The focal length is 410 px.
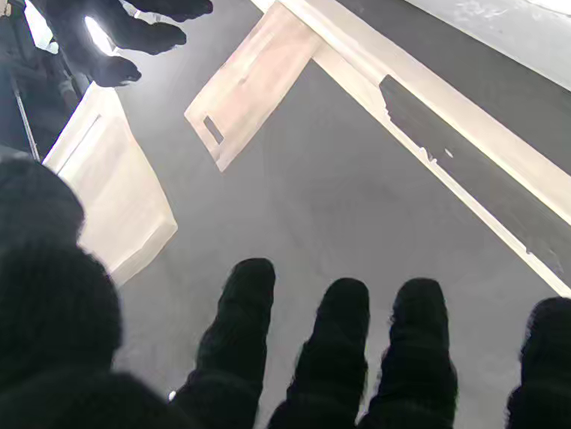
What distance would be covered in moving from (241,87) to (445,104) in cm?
39.7

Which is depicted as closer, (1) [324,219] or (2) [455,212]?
(2) [455,212]

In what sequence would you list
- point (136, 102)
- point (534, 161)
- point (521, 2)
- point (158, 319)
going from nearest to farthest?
point (521, 2) → point (534, 161) → point (158, 319) → point (136, 102)

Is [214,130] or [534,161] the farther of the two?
[214,130]

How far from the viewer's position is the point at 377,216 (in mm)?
583

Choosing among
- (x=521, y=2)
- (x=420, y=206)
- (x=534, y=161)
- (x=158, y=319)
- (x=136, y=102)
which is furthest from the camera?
(x=136, y=102)

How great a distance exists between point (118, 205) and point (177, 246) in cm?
18.4

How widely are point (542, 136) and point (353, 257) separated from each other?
0.264 meters

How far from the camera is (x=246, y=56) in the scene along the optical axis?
79.9 centimetres

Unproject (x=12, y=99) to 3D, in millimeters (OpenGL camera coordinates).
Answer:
(-1504, 631, -2181)

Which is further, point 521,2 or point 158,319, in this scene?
point 158,319

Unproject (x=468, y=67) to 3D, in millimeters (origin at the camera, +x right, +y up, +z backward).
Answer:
(226, 182, -524)

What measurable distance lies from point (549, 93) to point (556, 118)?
0.089 ft

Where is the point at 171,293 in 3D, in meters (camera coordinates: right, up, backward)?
(-0.215, -0.148, -0.757)

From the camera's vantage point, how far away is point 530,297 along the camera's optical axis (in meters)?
0.451

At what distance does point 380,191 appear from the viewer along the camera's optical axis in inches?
23.13

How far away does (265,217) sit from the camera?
0.680 meters

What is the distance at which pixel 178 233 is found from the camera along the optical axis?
2.574 ft

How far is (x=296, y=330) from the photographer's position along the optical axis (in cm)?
60.7

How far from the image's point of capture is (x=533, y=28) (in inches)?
14.65

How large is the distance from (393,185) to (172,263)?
0.436 metres

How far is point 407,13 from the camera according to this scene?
0.588m

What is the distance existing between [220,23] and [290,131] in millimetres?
344
